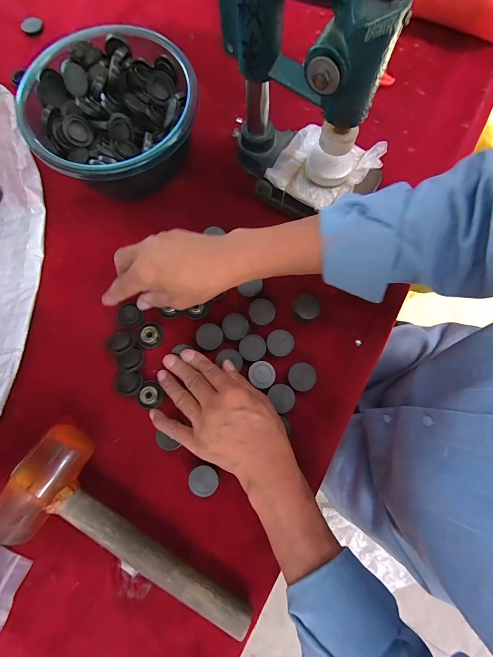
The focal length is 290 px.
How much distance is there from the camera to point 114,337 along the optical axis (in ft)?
1.161

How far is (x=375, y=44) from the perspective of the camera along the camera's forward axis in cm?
21.9

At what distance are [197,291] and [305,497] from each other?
209mm

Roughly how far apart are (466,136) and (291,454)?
0.489 m

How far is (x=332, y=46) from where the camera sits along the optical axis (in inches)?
9.02

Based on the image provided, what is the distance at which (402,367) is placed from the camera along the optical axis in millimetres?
436

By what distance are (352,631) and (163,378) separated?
0.266 m

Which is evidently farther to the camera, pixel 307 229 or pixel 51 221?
pixel 51 221

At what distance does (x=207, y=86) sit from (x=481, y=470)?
1.910 ft

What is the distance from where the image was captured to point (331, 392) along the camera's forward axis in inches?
13.19

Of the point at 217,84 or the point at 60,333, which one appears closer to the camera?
the point at 60,333

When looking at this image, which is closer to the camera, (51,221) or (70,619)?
(70,619)

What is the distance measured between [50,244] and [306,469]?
42.5cm

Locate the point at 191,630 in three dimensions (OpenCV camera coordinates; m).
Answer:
(-0.055, 0.306, 0.296)

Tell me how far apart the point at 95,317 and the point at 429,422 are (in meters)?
0.396

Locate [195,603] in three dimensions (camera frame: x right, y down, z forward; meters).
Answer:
(-0.048, 0.260, 0.277)

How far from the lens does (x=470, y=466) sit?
0.236 metres

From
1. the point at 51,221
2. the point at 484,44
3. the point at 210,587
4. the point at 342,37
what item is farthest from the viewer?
the point at 484,44

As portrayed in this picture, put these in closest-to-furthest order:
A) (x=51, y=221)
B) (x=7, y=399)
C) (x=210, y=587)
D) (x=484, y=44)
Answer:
(x=210, y=587) < (x=7, y=399) < (x=51, y=221) < (x=484, y=44)

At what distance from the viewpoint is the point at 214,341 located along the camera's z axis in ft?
1.148

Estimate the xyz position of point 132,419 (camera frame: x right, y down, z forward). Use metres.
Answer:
(-0.133, 0.107, 0.342)

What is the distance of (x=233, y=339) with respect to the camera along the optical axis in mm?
350

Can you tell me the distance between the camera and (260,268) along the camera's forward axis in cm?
26.8
